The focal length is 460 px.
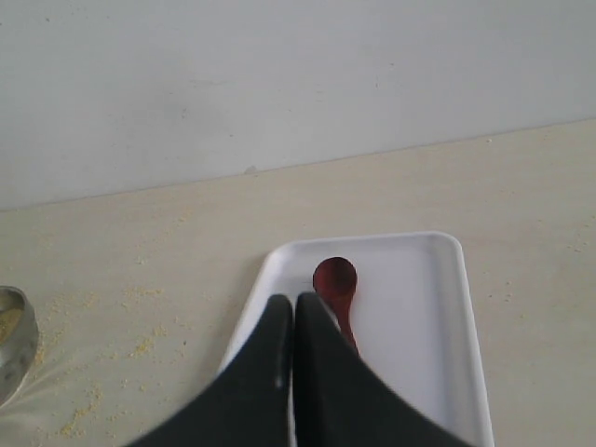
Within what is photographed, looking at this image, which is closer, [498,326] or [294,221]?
[498,326]

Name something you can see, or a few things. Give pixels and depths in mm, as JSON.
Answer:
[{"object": "spoon", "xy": [335, 283], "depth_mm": 425}, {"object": "tray", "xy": [438, 317], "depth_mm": 375}]

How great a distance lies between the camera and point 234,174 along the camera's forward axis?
0.715 metres

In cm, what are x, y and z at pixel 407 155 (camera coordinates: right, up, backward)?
(15.5, 6.6, -63.7)

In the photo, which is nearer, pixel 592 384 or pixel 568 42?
pixel 592 384

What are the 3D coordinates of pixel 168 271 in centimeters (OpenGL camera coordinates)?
(-14.7, -7.8, -52.9)

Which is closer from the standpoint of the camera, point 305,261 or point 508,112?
point 305,261

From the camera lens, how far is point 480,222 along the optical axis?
47.1 cm

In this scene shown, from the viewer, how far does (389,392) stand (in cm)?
7.5

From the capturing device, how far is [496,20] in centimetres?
54.5

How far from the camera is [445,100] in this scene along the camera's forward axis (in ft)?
1.997

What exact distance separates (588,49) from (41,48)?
705 millimetres

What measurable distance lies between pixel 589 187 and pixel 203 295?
0.412 metres

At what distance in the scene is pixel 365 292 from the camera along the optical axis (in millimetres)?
421

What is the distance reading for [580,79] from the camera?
1.881 ft

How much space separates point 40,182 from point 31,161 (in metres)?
0.039

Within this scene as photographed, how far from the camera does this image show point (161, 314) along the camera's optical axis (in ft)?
1.528

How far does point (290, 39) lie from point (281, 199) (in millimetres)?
206
